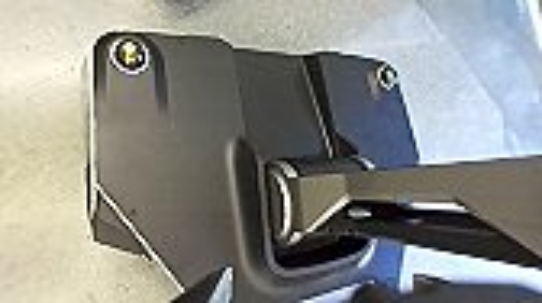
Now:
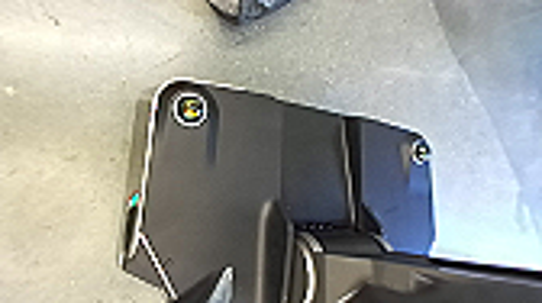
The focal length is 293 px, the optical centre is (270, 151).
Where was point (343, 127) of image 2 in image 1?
[304, 67]
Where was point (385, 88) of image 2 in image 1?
[348, 38]
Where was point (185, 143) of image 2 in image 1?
[131, 91]
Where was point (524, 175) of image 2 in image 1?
[505, 105]
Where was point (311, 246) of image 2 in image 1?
[285, 172]
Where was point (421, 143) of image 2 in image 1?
[385, 68]
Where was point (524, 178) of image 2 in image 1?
[506, 108]
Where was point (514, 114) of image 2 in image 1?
[483, 46]
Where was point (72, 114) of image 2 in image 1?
[24, 107]
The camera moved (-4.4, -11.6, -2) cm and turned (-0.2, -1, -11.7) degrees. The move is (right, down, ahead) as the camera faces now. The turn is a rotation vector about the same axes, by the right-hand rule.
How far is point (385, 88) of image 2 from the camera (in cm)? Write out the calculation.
In image 1: (348, 38)
Lens distortion: small
Without the rotation = (348, 38) rotated by (0.2, 1, 11.7) degrees = (375, 55)
Parallax in y = 55 − 88 = -33 px
Pixels from centre = 55 − 151 = -96 px
Depth = (focal length × move down − pixels from centre × move ahead) / parallax = (293 × (-11.6) − (-96) × (-2)) / (-33) = (-3398.8 − 192) / (-33) = -3590.8 / (-33) = 108.8 cm
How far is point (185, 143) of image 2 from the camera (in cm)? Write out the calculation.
In image 1: (131, 91)
Lens distortion: small
Without the rotation = (131, 91) rotated by (0.2, 1, 11.7) degrees = (152, 64)
Parallax in y = 64 − 143 = -79 px
Pixels from centre = 64 − 151 = -87 px
Depth = (focal length × move down − pixels from centre × move ahead) / parallax = (293 × (-11.6) − (-87) × (-2)) / (-79) = (-3398.8 − 174) / (-79) = -3572.8 / (-79) = 45.2 cm
